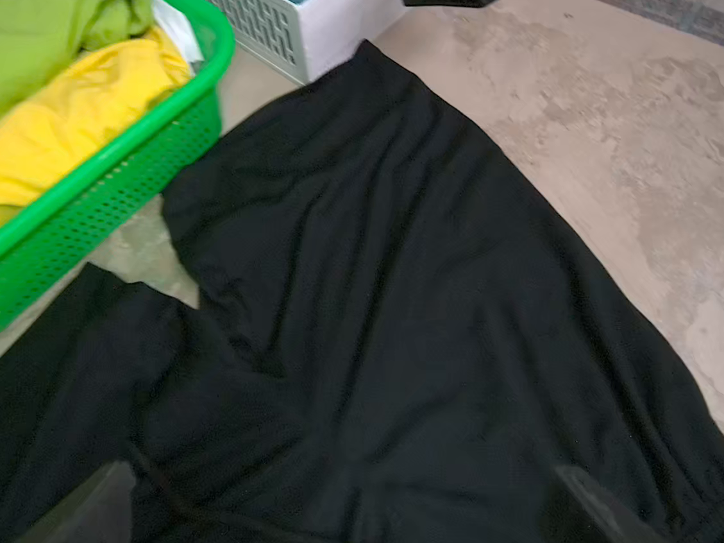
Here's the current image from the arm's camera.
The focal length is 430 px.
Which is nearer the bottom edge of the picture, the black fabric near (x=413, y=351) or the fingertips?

the fingertips

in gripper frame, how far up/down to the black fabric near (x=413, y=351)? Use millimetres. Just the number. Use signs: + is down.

117

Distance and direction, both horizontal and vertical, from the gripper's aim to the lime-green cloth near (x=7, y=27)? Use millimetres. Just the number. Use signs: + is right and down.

(-249, -79)

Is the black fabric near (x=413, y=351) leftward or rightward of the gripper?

right

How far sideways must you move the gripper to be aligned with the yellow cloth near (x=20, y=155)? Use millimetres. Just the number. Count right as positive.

-222

